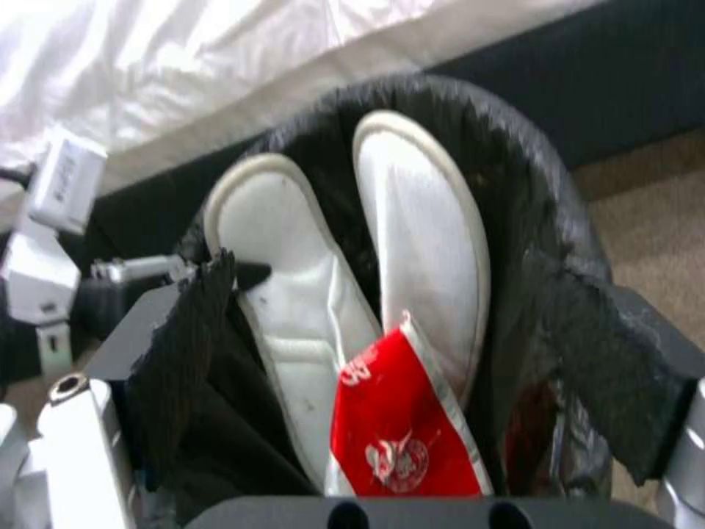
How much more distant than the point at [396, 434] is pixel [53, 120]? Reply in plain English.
It's 6.5 inches farther away.
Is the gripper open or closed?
The gripper is open.
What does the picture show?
A robot gripper is above a bin lined with a black bag, which holds a pair of white slippers and a red-and-white packet, next to what looks like a bed with white bedding.
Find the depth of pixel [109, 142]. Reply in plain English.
Estimated at 16.0 inches.
